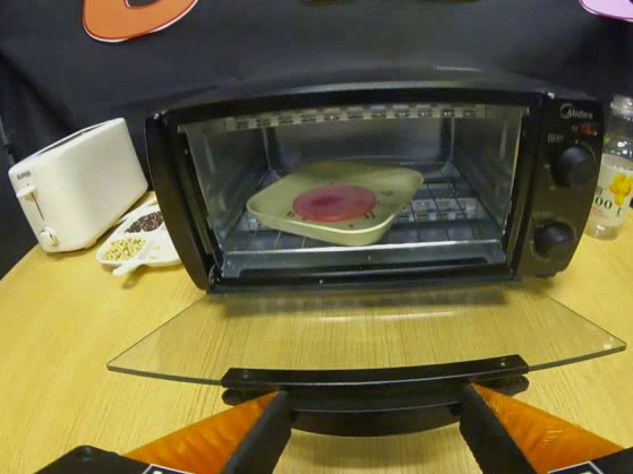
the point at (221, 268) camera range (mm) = 302
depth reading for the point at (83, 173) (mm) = 420
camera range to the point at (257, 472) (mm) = 98
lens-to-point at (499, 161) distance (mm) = 257
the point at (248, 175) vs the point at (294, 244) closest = point at (294, 244)
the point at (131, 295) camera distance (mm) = 351
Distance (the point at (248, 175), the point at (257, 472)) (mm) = 324
